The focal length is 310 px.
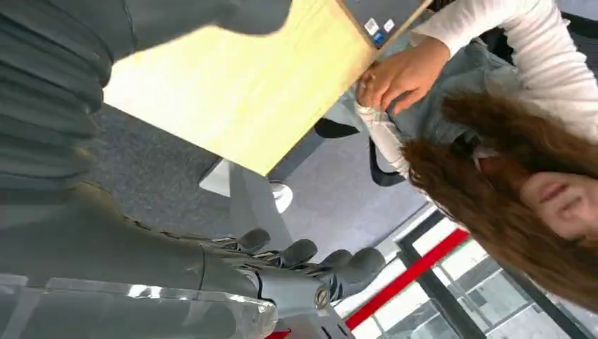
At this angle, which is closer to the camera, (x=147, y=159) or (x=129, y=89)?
(x=129, y=89)

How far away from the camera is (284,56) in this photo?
480mm

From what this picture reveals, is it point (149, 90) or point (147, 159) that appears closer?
point (149, 90)

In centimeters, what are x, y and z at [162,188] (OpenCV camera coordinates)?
(-71.7, 9.0, 159.5)

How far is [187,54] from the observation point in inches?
15.95

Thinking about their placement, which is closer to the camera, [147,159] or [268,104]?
[268,104]

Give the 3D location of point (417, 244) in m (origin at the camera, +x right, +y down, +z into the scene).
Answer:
(1.650, 1.013, 4.262)

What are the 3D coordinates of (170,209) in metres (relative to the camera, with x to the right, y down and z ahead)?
(-0.728, 0.213, 1.716)

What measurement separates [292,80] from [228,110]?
11.9cm

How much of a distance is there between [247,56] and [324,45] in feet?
0.438

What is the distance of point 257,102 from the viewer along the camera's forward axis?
1.674 ft

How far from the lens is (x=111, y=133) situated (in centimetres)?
127.4

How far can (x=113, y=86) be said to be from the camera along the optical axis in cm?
38.6

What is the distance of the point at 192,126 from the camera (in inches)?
18.95

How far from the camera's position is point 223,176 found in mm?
1702

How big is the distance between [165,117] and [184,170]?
120.6 cm

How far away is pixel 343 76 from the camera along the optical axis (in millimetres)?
564

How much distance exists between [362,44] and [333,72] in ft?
0.230

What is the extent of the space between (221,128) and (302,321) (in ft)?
2.757

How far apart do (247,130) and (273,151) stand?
8.1 cm

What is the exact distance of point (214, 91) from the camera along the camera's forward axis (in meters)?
0.460
